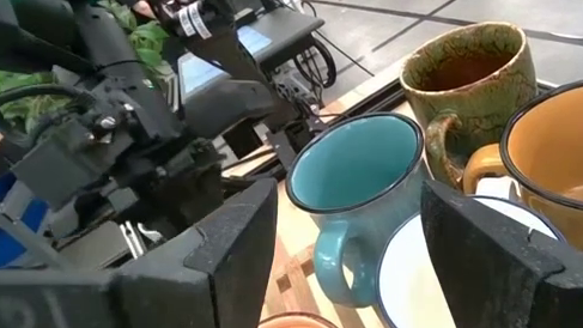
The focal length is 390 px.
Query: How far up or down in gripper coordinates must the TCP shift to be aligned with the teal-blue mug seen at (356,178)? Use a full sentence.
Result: The up/down offset of the teal-blue mug seen at (356,178) from the tool axis, in the end effector's frame, is 4.2 inches down.
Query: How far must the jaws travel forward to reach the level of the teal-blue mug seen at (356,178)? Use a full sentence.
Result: For the fingertips to be even with the teal-blue mug seen at (356,178), the arm must advance 8.3 inches.
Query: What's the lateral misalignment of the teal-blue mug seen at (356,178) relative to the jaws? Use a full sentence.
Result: Centering the tool tip on the teal-blue mug seen at (356,178) calls for a sideways translation of 1.1 inches to the right.
